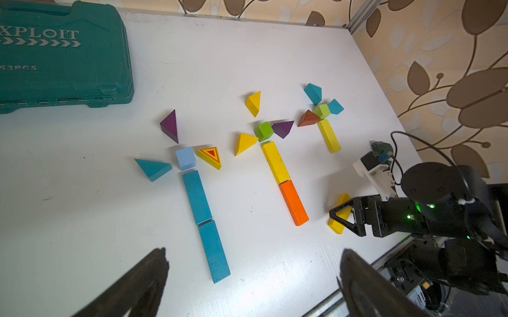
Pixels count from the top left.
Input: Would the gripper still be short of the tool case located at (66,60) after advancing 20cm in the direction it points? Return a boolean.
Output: True
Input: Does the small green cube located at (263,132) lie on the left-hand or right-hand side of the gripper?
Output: Right.
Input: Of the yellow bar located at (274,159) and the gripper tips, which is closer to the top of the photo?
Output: The yellow bar located at (274,159).
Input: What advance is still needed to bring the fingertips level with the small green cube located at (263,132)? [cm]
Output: Roughly 31.5cm.
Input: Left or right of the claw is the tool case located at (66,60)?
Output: Left.
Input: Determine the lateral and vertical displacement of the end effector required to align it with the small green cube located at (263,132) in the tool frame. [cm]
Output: Right: 2.3cm; down: 4.4cm.
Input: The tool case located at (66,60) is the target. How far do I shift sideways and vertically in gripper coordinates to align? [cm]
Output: Left: 30.7cm; up: 9.2cm.
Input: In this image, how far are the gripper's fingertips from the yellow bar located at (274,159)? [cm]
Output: Roughly 31.3cm.
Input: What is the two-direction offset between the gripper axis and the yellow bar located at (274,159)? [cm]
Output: Right: 4.7cm; down: 9.5cm.
